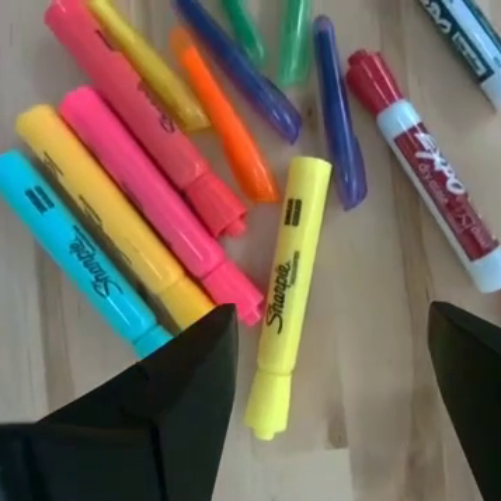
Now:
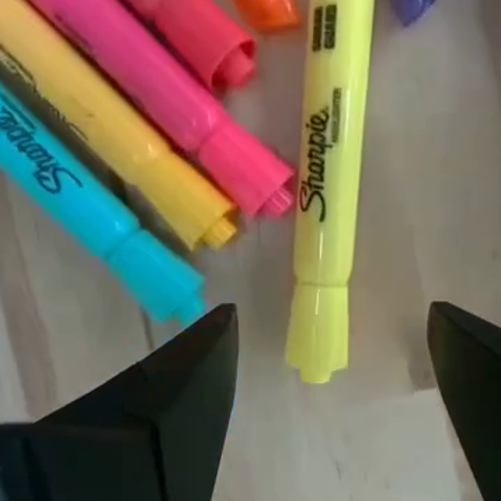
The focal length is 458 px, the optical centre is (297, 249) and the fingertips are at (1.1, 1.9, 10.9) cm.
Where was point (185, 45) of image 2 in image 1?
[205, 211]
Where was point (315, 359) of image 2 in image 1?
[264, 423]
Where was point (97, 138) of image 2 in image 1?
[138, 264]
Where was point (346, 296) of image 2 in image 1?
[289, 381]
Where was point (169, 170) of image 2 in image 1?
[183, 289]
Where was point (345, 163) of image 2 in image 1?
[297, 297]
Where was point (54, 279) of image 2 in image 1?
[89, 354]
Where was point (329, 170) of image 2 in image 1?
[287, 301]
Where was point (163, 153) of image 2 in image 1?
[181, 278]
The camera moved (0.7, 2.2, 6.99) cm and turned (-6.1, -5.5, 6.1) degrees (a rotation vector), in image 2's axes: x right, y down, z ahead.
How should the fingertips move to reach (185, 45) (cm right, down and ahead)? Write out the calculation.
In image 1: (205, 211)
Lens distortion: small
Corrected for the turn = (205, 211) rotated by (6.1, 5.5, -6.1) degrees = (243, 170)
Shift in y = 170 - 45 = 125 px
Pixels from centre = 170 - 249 = -79 px
Depth = (focal length * move down - pixels from centre * move ahead) / shift = (458 * 2.2 - (-79) * 6.99) / 125 = (1007.6 - (-552.21)) / 125 = 1559.81 / 125 = 12.5 cm
Right of the camera = (x - centre x) * depth / focal length = (185 - 297) * 12.5 / 458 = -3.1 cm
Down from the camera = (y - centre y) * depth / focal length = (45 - 249) * 12.5 / 458 = -5.6 cm
Offset = (right, down, depth) - fingertips = (-3.1, -5.6, 12.5) - (1.1, 1.9, 10.9) = (-4.2, -7.5, 1.6) cm
Is that point where the fingertips would close? no
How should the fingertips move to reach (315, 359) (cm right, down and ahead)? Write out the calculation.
In image 1: (264, 423)
Lens distortion: small, but there's too little parallax to triangulate reliably
Depth ~ 12.6 cm
Right of the camera = (x - centre x) * depth / focal length = (315 - 297) * 12.6 / 458 = 0.5 cm
Down from the camera = (y - centre y) * depth / focal length = (359 - 249) * 12.6 / 458 = 3.0 cm
Offset = (right, down, depth) - fingertips = (0.5, 3.0, 12.6) - (1.1, 1.9, 10.9) = (-0.6, 1.1, 1.7) cm
Is that point where the fingertips would close? maybe
